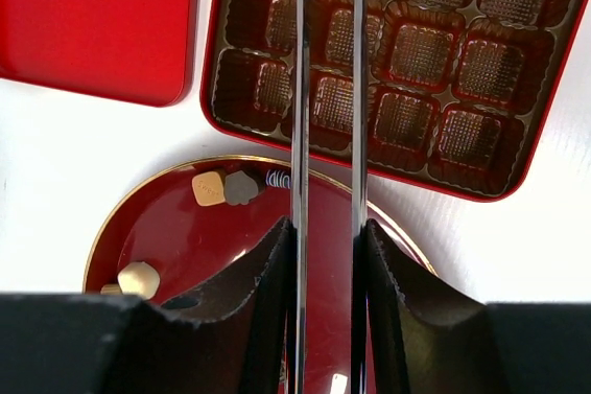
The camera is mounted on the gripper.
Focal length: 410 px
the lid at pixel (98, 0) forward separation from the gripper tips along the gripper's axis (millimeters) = 206
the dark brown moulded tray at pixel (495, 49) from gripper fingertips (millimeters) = 162
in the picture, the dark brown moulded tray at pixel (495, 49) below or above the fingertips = above
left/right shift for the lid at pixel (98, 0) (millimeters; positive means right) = -172
